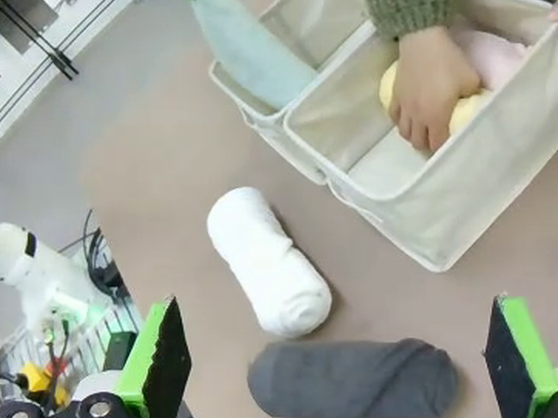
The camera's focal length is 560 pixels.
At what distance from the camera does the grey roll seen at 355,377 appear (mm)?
504 millimetres.
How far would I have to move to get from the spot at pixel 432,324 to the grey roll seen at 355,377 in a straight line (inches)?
4.4 inches.
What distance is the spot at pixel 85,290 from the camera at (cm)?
112.0 centimetres.
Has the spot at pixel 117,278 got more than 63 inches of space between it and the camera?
No.
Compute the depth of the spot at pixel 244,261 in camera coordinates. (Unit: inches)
25.9 inches.
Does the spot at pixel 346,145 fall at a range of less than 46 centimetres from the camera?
No.
